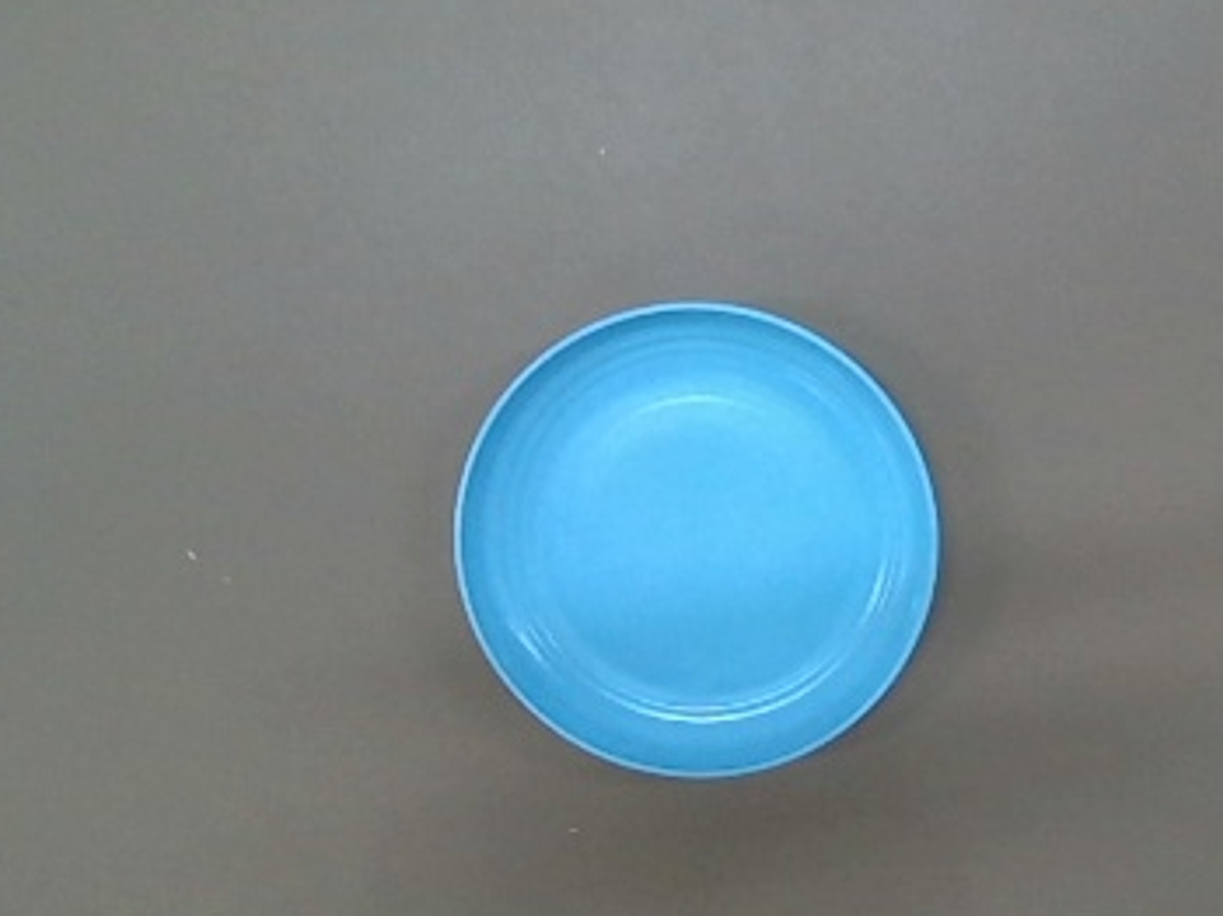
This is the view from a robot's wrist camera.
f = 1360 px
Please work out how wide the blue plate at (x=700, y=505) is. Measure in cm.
19.7 centimeters
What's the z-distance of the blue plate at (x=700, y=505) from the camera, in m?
0.571 meters
